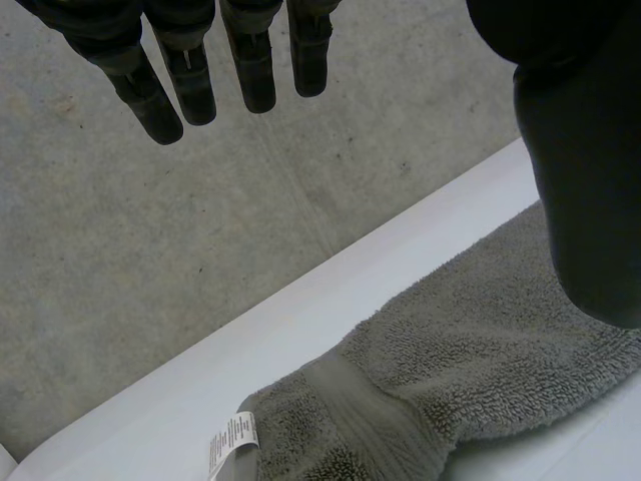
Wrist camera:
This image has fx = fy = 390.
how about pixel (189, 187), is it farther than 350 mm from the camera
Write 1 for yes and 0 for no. 1
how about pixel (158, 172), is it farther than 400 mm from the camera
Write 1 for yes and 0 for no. 1
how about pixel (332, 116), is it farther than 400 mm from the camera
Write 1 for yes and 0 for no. 1
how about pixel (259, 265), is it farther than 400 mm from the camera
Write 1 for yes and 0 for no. 1
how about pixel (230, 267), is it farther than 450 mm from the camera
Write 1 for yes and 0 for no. 1
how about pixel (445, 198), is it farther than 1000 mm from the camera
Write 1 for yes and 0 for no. 0
